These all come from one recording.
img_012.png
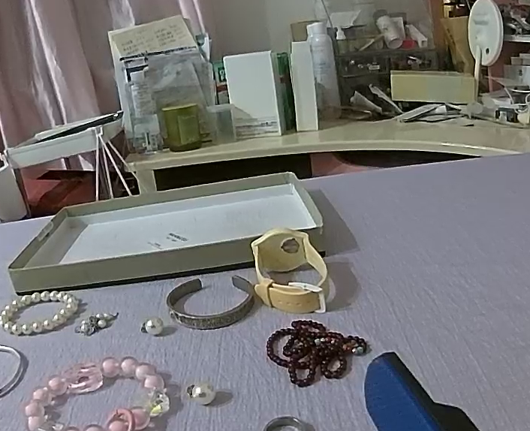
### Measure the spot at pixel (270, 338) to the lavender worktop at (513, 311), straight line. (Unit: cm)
17.4 centimetres.

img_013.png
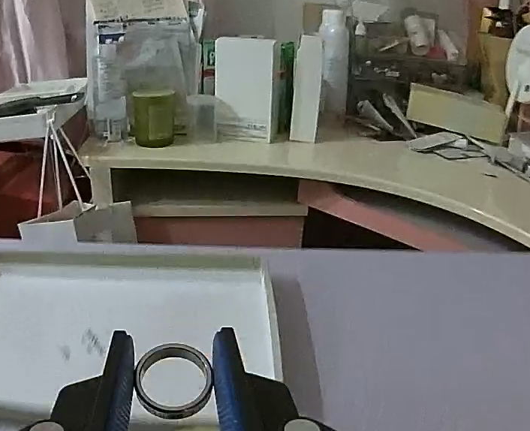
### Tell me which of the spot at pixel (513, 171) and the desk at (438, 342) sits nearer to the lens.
The desk at (438, 342).

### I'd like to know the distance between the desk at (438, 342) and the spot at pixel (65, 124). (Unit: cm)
64.4 centimetres.

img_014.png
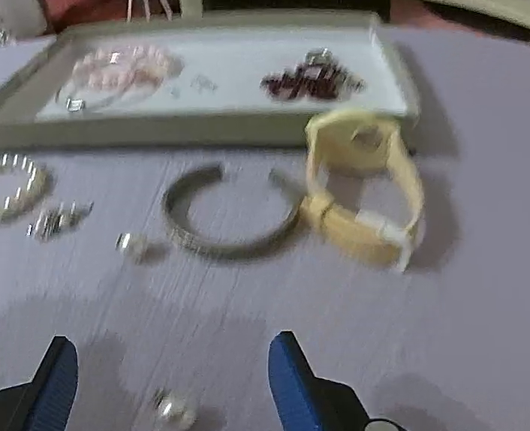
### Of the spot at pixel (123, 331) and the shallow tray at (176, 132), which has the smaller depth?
The spot at pixel (123, 331).

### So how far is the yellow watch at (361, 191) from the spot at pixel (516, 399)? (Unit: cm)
13.1 centimetres.

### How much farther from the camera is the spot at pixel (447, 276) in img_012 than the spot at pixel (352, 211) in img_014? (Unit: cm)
11.8 centimetres.

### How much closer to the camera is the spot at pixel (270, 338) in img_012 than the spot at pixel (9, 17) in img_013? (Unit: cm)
62.6 centimetres.

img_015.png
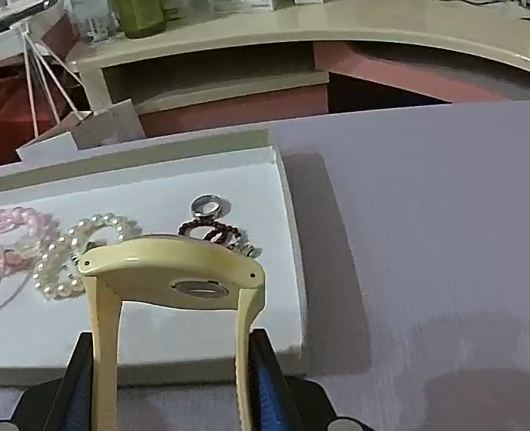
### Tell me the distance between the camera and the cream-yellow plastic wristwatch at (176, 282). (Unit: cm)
11.2 centimetres.

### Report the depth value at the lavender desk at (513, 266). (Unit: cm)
25.0 centimetres.

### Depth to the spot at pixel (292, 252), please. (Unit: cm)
25.8 centimetres.

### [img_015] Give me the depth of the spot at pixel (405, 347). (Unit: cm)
22.2 centimetres.

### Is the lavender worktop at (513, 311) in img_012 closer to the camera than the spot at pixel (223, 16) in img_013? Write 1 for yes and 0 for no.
1

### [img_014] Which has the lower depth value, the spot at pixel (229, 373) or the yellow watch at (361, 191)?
The spot at pixel (229, 373).

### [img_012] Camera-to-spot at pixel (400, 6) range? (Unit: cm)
122.4 centimetres.

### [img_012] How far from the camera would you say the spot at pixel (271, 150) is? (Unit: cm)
91.6 centimetres.

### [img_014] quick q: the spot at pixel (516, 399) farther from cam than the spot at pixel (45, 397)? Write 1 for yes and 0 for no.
1

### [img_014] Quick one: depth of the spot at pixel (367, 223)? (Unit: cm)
19.2 centimetres.

